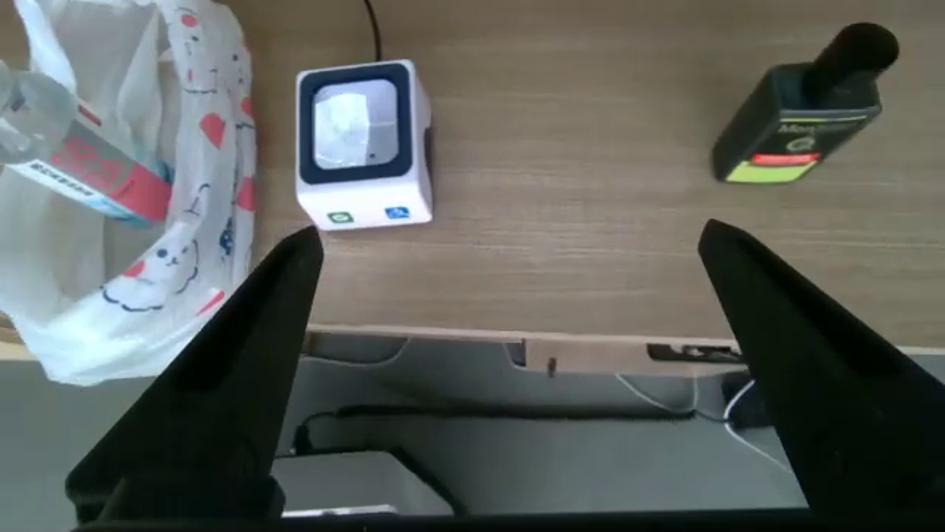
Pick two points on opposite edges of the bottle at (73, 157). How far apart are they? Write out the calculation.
True span ≈ 5.7 cm
Opposite edges: (56, 192), (95, 114)
Apparent span = √((95 - 56)² + (192 - 114)²) = 87 px
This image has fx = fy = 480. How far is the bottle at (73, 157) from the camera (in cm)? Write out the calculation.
Depth = focal length · true span / apparent span = 480 · 5.7 / 87 = 31.4 cm
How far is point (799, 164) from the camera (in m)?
0.349
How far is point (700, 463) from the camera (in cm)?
92.5
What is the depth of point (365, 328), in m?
0.373
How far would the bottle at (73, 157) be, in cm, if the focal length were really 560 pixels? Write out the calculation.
Depth = focal length · true span / apparent span = 560 · 5.7 / 87 = 36.7 cm
